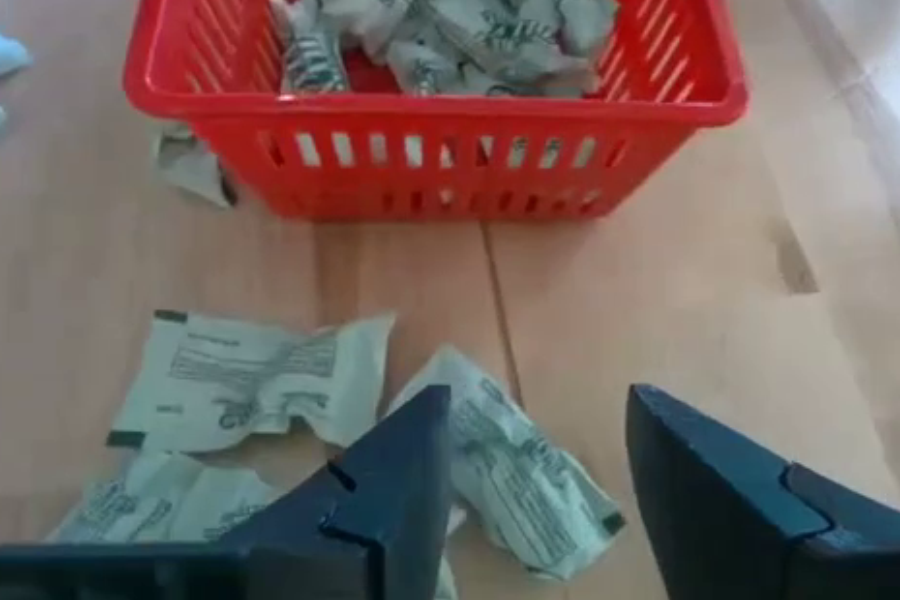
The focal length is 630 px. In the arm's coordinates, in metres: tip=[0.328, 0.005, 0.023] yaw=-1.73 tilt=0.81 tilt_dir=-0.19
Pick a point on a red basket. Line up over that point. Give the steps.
Red basket: pixel (374, 153)
Spot straight below the gripper: (539, 456)
Gap right in the picture ≈ -0.035 m
Gap up in the picture ≈ 0.052 m
Picture right, in the arm's axes = (cos(yaw), sin(yaw)) = (cos(-1.73), sin(-1.73)) = (-0.159, -0.987)
Picture up, in the arm's axes = (-sin(yaw), cos(yaw)) = (0.987, -0.159)
Move = gap right × picture right + gap up × picture up = -0.035 × (-0.159, -0.987) + 0.052 × (0.987, -0.159) = (0.057, 0.026) m
Target = tip + move = (0.328, 0.005) + (0.057, 0.026) = (0.385, 0.031) m
Length of the move = √(0.057² + 0.026²) = 0.063 m
Lined up to begin with (within 0.02 m)? 0.063 ≥ 0.02, so no
